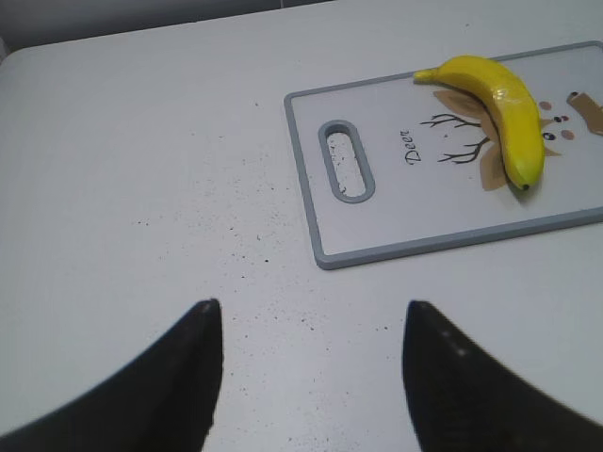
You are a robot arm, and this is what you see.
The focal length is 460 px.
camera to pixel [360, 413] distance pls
roughly 303 millimetres
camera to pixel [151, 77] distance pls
roughly 539 millimetres
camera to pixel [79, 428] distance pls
roughly 65 millimetres
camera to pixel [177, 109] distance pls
roughly 500 millimetres
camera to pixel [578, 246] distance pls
roughly 362 millimetres
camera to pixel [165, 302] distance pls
roughly 363 millimetres
